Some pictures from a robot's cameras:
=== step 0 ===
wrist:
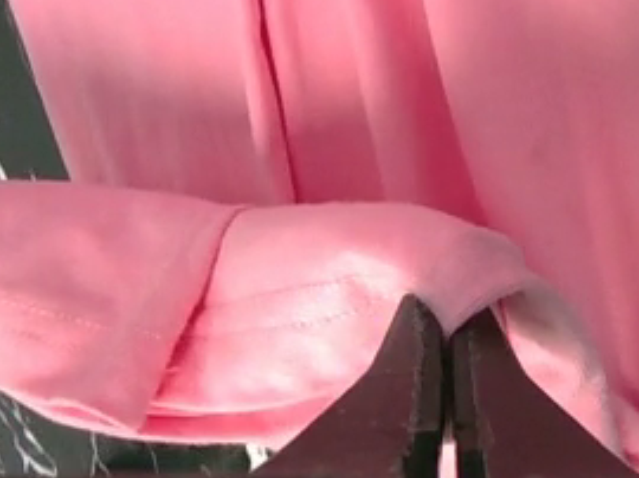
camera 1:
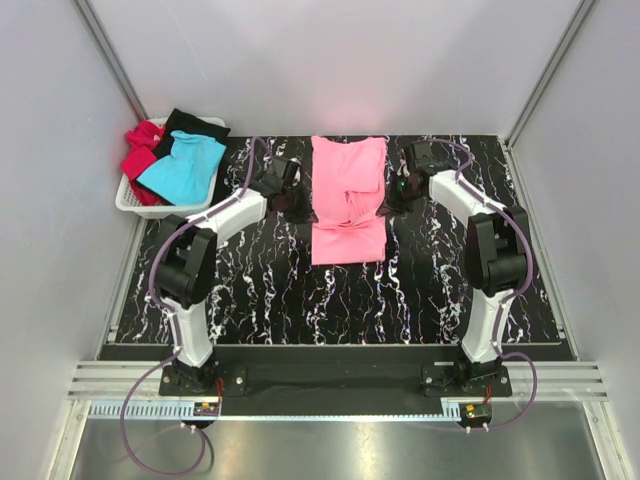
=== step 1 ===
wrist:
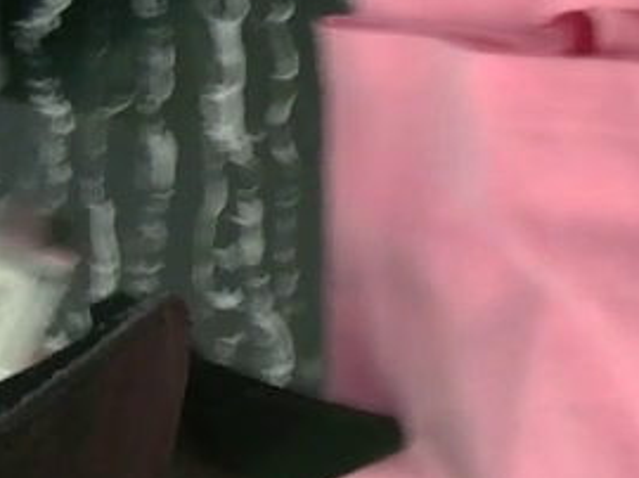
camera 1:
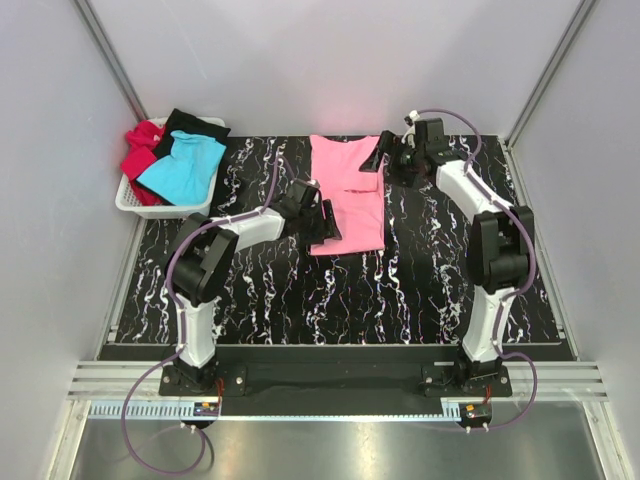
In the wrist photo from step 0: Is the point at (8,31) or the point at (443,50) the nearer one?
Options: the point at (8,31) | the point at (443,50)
the point at (443,50)
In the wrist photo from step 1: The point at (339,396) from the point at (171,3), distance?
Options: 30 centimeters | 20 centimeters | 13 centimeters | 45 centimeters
20 centimeters
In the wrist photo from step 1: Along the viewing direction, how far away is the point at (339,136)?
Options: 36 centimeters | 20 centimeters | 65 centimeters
36 centimeters
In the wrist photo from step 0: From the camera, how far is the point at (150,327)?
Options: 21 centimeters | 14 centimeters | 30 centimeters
21 centimeters
